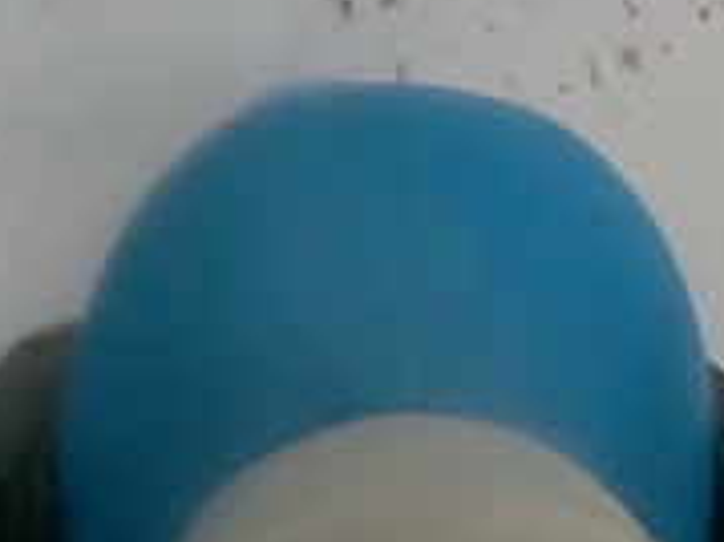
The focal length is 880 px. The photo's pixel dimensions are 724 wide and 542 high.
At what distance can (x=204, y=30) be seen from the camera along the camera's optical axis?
240mm

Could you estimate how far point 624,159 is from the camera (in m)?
0.263

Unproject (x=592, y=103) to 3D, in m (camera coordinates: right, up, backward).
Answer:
(0.063, 0.046, -0.258)

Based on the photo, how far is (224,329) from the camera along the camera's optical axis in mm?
74

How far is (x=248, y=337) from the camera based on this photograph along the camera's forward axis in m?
0.073

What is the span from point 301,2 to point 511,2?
2.25 inches

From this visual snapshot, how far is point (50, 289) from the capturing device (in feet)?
0.814

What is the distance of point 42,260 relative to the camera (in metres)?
0.246

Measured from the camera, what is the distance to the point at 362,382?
0.071 meters

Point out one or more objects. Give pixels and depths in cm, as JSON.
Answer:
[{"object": "blue bottle", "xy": [386, 366], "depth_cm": 7.2}]

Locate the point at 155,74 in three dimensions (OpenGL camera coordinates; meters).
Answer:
(-0.057, 0.054, -0.241)

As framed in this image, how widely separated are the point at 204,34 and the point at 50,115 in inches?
1.90

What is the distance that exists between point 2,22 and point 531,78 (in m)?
0.146

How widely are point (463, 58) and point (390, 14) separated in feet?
0.077

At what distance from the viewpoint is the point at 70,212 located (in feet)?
0.803
